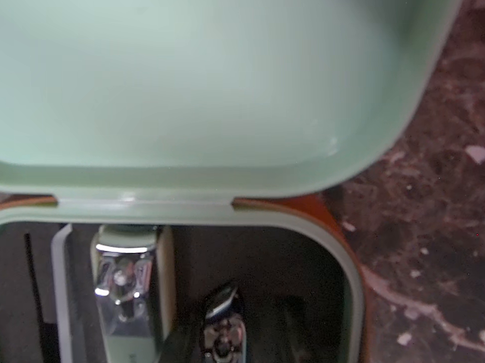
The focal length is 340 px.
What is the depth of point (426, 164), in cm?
9.5
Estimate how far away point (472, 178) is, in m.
0.096
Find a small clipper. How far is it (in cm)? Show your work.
Pixel: (130, 249)
Opposite edges: (100, 322), (171, 318)
Span in the image = sqrt((171 - 100)^2 + (322 - 318)^2) = 71 px
Real span: about 1.7 cm
Distance = focal length * real span / span in the image = 340 * 1.7 / 71 = 8.1 cm
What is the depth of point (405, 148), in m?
0.094
